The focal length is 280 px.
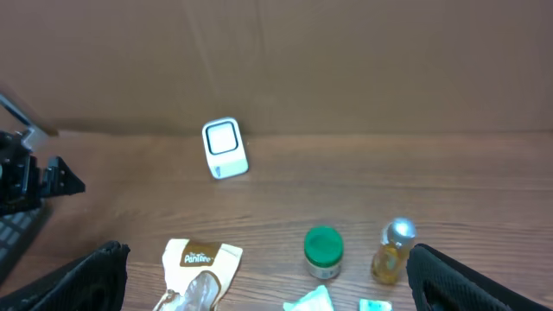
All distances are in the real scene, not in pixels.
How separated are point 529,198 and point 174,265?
71.2 cm

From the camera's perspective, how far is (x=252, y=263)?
0.546m

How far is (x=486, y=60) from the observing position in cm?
54.6

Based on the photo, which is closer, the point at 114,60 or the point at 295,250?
the point at 295,250

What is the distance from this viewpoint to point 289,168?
0.693m

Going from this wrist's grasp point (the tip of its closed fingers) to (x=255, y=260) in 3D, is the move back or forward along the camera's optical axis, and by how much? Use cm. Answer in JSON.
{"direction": "forward", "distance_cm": 45.6}

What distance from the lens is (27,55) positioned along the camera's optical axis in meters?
0.700

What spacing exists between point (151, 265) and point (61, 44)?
559mm

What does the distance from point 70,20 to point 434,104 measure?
83.4cm

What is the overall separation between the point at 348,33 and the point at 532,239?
1.667 feet

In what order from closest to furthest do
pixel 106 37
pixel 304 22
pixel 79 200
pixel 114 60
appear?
pixel 304 22
pixel 106 37
pixel 114 60
pixel 79 200

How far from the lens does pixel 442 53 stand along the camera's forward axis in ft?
1.801

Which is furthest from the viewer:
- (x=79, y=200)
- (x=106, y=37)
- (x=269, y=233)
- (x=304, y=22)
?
(x=79, y=200)

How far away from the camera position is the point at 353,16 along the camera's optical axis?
0.519 meters

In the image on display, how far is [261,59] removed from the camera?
0.612 metres

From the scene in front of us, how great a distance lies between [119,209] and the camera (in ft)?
2.234

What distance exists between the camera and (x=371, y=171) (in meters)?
0.652

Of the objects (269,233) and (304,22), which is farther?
(269,233)

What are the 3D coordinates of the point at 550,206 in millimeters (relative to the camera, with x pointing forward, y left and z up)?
(538, -535, -101)

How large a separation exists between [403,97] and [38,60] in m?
0.901

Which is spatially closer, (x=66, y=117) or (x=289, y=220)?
(x=289, y=220)

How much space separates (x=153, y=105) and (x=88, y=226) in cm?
34.3

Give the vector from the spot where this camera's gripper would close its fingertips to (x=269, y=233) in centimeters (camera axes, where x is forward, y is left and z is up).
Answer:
(48.9, 1.0, -13.0)

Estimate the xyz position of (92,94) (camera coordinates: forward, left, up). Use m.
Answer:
(0.770, 0.502, 0.166)

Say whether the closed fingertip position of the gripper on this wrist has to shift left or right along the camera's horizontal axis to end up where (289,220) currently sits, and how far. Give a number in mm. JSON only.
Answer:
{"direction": "right", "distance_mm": 32}

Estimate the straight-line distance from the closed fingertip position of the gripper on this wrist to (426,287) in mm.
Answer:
48

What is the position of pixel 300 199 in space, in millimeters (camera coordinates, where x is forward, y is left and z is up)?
(630, -59, -100)
